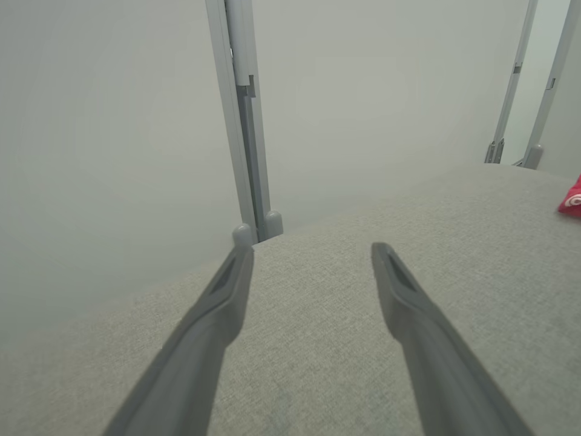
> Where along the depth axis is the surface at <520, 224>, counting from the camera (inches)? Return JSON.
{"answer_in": 11.9}
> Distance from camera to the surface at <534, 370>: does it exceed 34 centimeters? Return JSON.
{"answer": false}
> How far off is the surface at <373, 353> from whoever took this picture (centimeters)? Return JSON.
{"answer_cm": 17.1}
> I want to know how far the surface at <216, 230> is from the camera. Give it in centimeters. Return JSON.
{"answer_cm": 57.6}
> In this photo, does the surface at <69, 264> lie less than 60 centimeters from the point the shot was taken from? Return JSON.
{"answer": true}
